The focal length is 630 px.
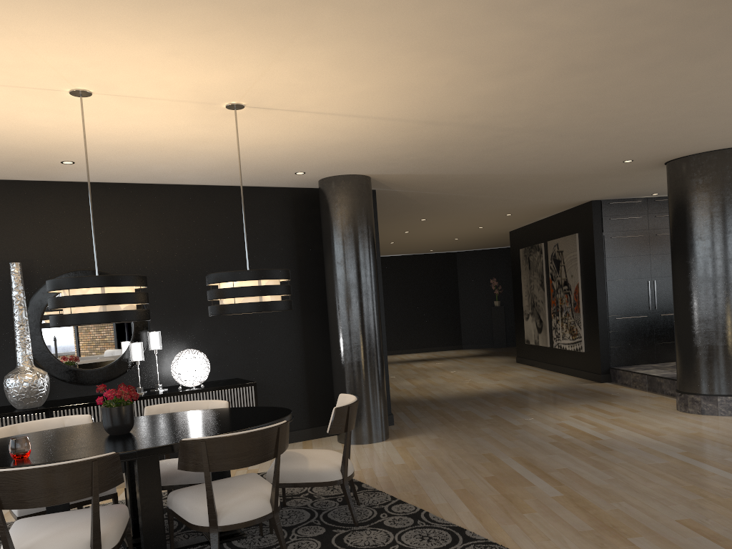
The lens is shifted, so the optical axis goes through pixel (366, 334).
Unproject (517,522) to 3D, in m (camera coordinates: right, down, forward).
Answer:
(0.95, 1.17, 3.93)

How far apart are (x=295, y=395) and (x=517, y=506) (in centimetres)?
316

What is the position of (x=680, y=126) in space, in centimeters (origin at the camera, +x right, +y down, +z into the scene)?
(268, -177, 537)

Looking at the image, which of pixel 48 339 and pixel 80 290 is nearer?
pixel 80 290

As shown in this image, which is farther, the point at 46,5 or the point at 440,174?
the point at 440,174

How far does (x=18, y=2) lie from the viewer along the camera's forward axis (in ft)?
8.39

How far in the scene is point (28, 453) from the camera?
10.4 feet

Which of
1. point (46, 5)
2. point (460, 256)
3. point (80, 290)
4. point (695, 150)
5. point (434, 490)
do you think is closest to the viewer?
point (46, 5)

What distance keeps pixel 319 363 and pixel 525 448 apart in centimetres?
239

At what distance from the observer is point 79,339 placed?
578cm

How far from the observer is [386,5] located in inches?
111

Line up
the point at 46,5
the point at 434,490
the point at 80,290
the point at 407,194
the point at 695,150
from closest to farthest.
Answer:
the point at 46,5, the point at 80,290, the point at 434,490, the point at 695,150, the point at 407,194

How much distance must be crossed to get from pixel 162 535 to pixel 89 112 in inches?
103

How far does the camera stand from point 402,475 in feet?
17.1

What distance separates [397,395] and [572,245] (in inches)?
145

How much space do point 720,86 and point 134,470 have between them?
14.9ft

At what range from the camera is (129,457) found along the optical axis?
316 centimetres

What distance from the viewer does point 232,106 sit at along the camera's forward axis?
4.00 meters

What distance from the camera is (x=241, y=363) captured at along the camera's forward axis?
6.52 metres

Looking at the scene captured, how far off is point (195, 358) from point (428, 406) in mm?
3730

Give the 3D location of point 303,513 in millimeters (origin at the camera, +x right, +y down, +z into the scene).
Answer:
(-429, 1226, 4332)

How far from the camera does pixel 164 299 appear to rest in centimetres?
615

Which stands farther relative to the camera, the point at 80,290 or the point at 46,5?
the point at 80,290
